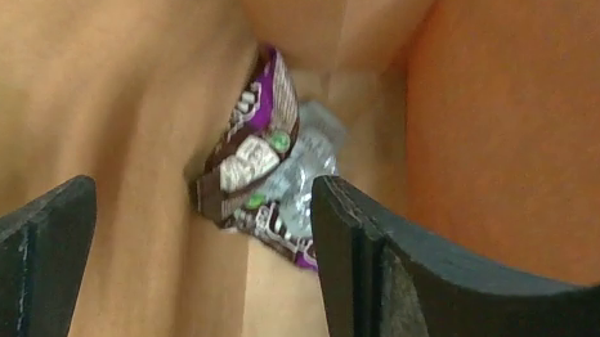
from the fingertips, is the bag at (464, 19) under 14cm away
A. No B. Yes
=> A
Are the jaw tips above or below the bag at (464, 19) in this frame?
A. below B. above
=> A
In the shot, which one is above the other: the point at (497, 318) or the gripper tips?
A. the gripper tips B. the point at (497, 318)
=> A
